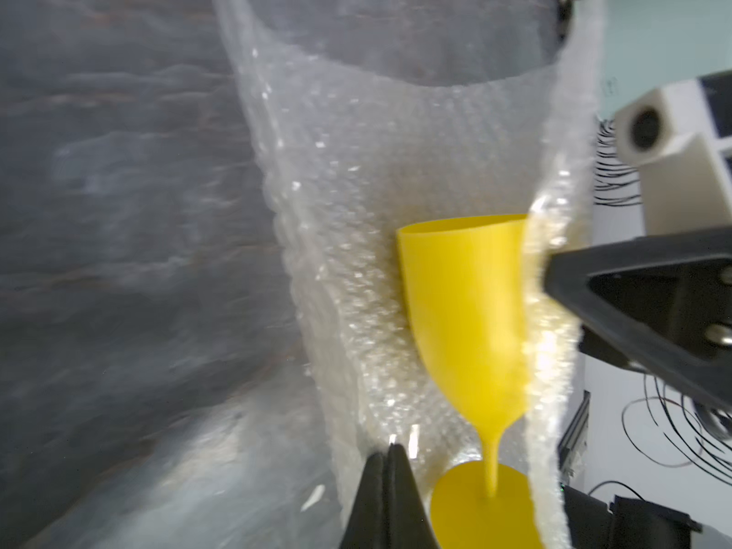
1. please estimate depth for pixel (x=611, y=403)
59.3 centimetres.
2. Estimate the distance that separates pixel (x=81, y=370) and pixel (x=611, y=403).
80.2 centimetres.
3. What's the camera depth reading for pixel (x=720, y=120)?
13.5 centimetres.
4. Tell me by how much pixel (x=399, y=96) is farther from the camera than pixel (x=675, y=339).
3.9 centimetres.
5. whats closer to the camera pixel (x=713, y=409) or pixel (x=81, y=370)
Pixel (x=81, y=370).
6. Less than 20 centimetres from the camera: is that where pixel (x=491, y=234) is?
Yep.
